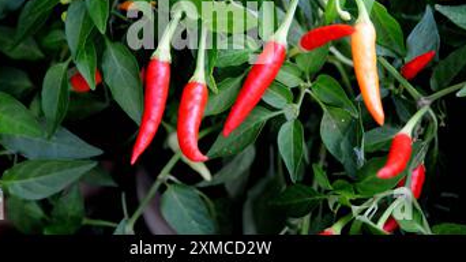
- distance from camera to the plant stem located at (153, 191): 67.5 centimeters
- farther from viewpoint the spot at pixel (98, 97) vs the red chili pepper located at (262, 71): the spot at pixel (98, 97)
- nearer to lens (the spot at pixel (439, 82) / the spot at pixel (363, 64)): the spot at pixel (363, 64)
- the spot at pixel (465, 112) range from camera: 67.1 centimeters
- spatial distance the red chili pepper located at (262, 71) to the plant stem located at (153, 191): 15.1 centimeters
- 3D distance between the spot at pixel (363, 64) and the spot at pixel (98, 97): 19.8 centimeters
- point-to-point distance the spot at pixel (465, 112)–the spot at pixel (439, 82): 5.4 centimeters
